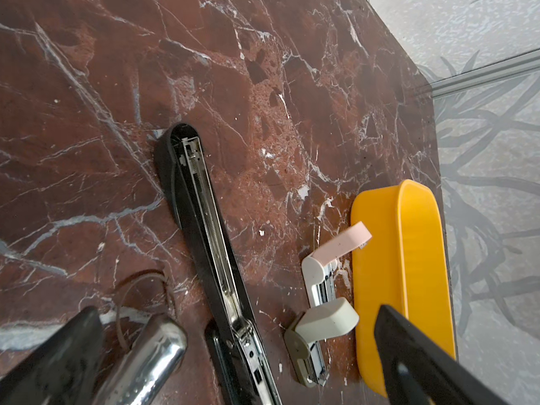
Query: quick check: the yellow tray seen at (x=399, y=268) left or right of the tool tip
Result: right
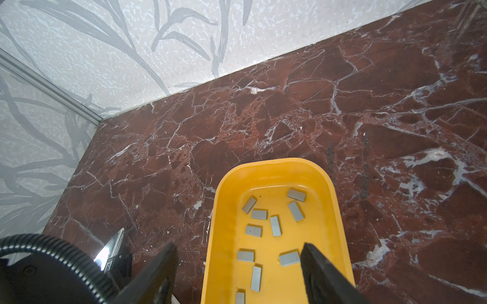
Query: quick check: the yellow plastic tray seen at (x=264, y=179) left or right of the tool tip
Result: right
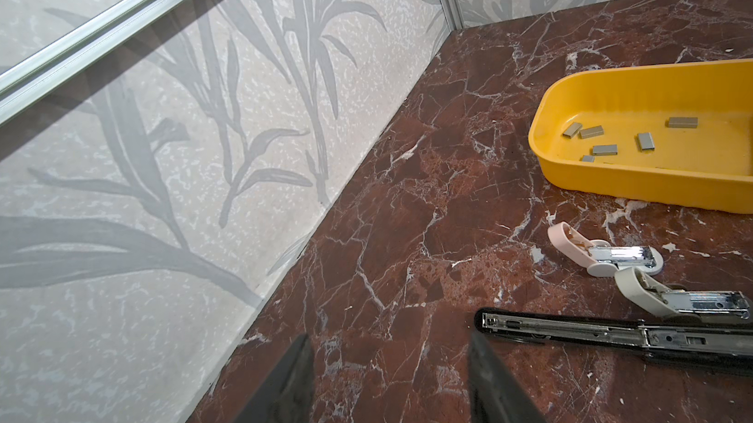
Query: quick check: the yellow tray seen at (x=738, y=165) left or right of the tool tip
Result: right
